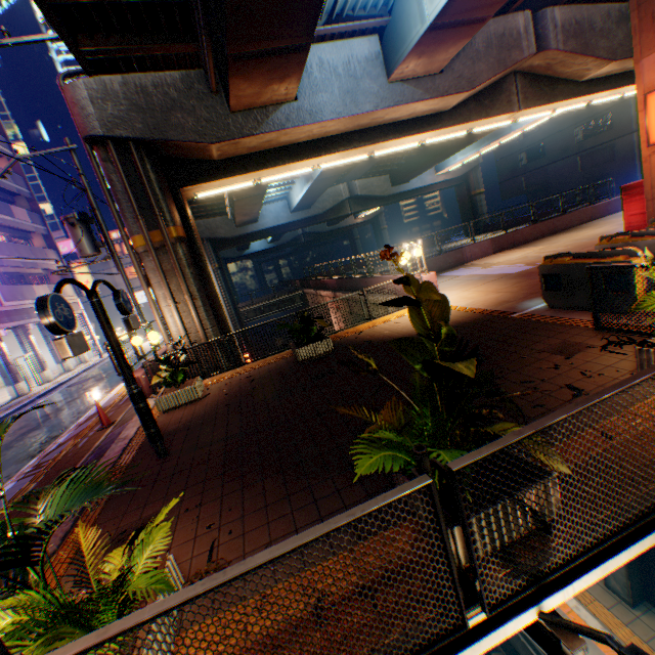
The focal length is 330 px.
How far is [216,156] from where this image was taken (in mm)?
10891

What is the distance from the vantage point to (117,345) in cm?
568

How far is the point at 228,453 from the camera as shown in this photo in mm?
5520

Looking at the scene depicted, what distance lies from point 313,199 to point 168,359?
915 inches

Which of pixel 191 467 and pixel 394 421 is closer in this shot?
pixel 394 421

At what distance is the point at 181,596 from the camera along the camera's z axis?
5.45 ft

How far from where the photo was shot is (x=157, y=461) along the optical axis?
603 cm

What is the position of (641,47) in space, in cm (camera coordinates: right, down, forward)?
(1019, -909, 1064)

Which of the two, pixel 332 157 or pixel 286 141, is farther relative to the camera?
pixel 332 157

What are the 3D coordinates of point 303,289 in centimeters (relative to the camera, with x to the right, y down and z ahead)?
(-258, -412, 3516)

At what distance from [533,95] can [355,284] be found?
11.8m

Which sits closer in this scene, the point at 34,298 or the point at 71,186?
the point at 34,298

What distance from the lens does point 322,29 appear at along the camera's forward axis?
375 inches

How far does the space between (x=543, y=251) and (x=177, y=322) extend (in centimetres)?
1633

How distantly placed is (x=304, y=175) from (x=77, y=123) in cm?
1610

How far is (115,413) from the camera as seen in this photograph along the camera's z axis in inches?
413

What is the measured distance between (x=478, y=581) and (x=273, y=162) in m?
12.7

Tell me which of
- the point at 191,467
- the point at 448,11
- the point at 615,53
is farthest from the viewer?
the point at 615,53

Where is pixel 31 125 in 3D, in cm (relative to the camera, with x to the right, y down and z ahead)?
(-5213, -3557, 5762)

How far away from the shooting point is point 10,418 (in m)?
2.55

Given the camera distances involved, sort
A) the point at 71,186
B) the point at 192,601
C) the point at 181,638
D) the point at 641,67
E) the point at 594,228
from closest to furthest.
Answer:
the point at 192,601 → the point at 181,638 → the point at 641,67 → the point at 594,228 → the point at 71,186

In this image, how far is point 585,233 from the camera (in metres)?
17.0

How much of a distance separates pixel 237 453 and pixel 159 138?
9.36 m
